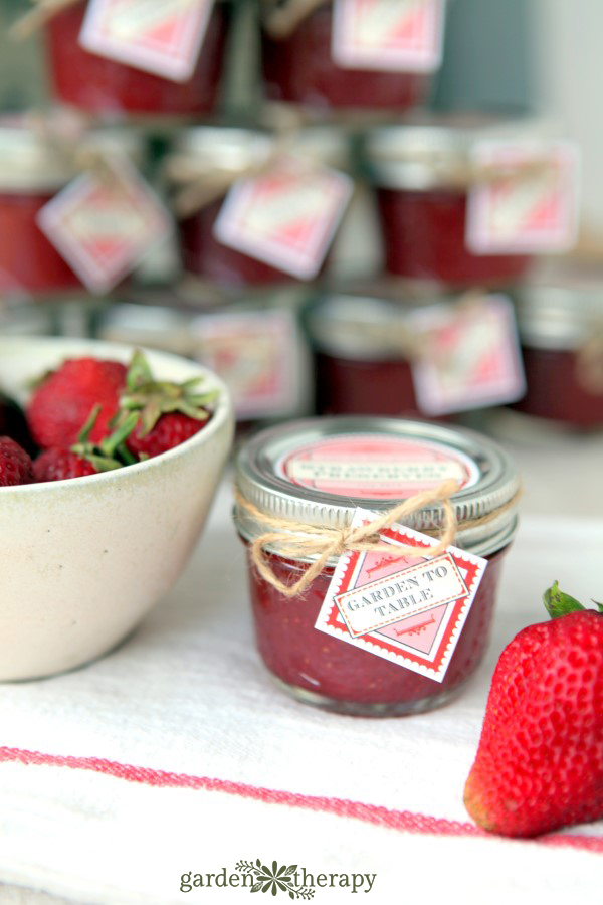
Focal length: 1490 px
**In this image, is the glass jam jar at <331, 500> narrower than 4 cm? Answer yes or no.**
No.

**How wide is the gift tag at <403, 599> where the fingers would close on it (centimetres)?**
3.3 cm.

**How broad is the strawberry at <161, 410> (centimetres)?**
2.6 cm.

